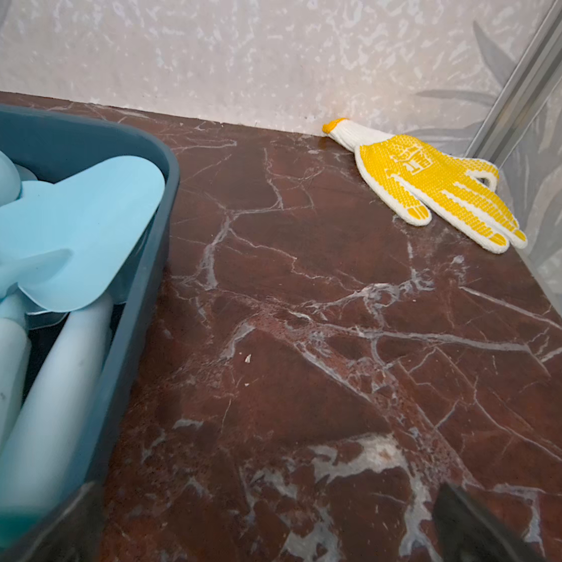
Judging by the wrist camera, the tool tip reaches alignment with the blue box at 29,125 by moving up.
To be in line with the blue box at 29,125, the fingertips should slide 6.1 in to the left.
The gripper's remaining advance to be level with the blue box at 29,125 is 6.9 in.
